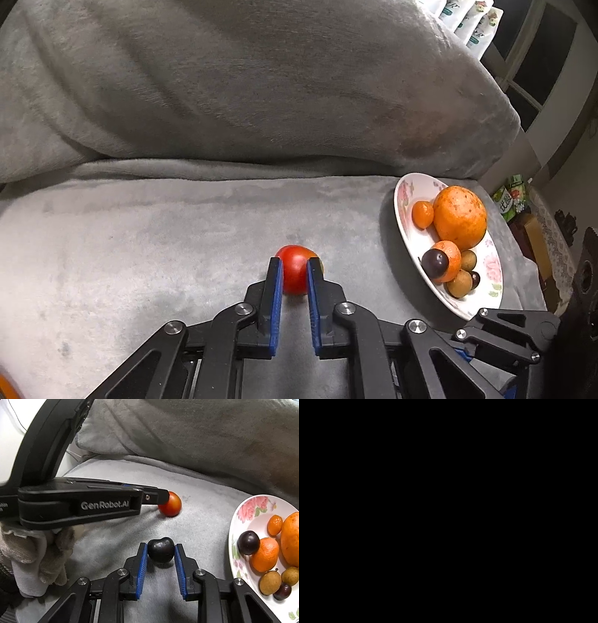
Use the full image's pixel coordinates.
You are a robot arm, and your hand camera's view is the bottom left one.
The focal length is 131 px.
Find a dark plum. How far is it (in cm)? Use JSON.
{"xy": [160, 553], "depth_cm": 12.0}
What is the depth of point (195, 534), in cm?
15.4
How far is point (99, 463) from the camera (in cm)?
30.7
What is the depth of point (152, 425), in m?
0.193
